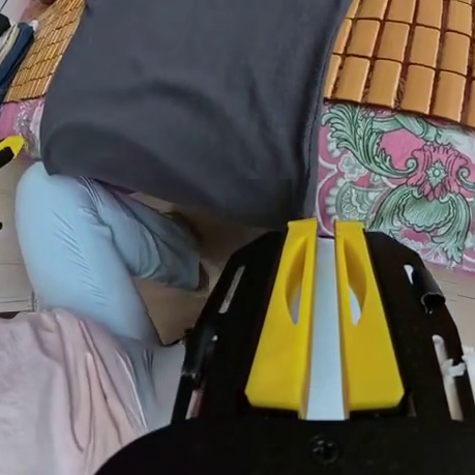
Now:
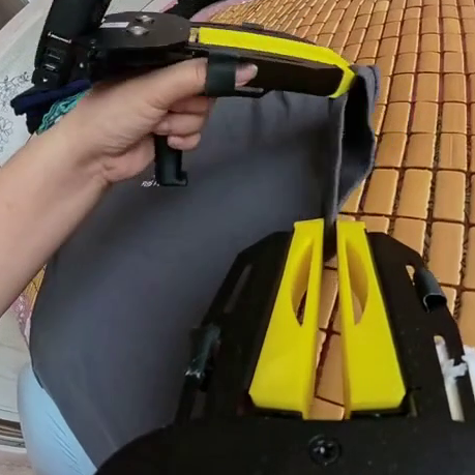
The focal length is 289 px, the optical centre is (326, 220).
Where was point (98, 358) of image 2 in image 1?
[163, 46]
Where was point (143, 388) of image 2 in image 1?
[228, 33]
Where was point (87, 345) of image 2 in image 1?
[145, 47]
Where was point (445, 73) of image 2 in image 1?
out of view
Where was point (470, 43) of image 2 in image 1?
out of view
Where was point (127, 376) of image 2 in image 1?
[206, 35]
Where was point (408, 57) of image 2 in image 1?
out of view
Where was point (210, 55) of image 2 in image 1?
moved
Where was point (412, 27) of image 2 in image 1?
out of view
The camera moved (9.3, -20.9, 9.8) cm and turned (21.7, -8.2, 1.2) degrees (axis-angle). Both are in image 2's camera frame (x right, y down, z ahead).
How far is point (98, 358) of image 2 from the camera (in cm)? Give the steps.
Same point in image 1: (163, 46)
Lens distortion: too large to triangulate
Estimated depth: about 21.6 cm
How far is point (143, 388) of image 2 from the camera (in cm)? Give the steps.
Same point in image 1: (228, 33)
Lens distortion: too large to triangulate
Estimated depth: about 18.5 cm
